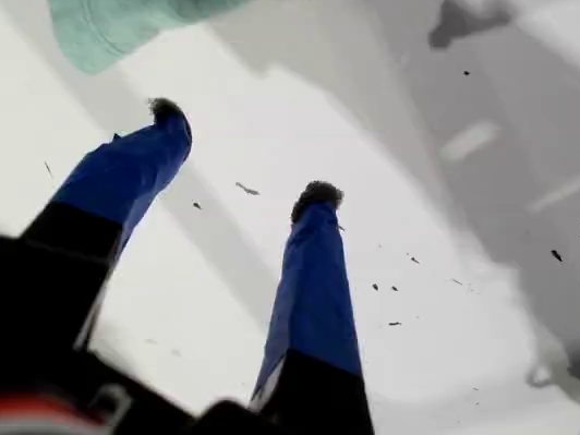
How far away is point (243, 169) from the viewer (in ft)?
0.72

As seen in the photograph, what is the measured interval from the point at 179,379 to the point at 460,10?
304mm

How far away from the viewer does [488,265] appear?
0.21m

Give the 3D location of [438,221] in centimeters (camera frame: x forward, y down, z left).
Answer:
(20.5, 0.2, -5.7)

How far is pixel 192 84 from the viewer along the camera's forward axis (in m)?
0.20

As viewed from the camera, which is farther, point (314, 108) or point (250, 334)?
point (250, 334)

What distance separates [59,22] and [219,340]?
0.19m

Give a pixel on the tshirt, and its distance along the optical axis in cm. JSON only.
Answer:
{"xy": [134, 10], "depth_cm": 18.0}

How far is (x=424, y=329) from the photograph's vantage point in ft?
0.82

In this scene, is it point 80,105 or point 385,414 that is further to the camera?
point 385,414

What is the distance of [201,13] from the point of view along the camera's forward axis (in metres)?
0.18

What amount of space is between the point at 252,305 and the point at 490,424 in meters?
0.14

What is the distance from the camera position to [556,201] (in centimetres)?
18.3

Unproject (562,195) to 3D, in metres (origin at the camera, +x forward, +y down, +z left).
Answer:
(0.181, -0.007, -0.091)

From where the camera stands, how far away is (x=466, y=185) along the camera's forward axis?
19.0cm

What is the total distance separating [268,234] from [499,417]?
0.16 metres

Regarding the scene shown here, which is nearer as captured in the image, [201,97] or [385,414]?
[201,97]

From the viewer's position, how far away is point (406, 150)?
18.9 centimetres
